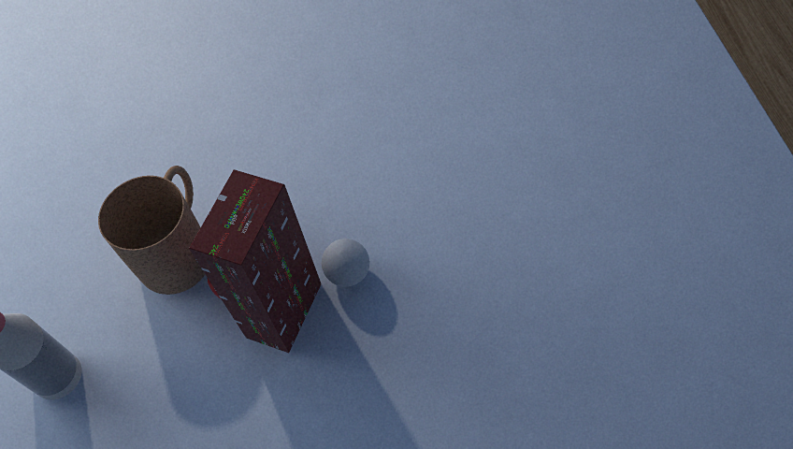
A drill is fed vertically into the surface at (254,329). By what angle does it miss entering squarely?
90°
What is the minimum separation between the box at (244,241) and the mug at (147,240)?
84mm
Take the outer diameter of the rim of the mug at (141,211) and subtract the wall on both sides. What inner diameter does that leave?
94mm
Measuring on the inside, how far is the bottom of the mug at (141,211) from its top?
114mm
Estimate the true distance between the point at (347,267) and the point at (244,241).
196mm
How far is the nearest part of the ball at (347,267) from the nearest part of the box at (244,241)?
7mm
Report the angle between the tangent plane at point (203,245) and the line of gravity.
90°
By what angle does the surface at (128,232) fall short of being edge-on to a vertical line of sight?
1°
